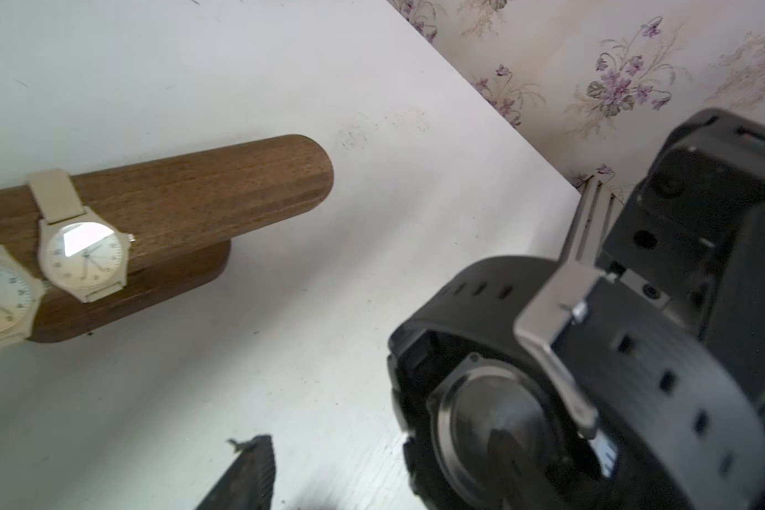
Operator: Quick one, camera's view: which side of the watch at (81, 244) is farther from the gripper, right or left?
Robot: Left.
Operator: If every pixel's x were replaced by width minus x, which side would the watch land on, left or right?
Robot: Right.
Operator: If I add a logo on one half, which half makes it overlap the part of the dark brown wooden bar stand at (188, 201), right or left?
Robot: Left.
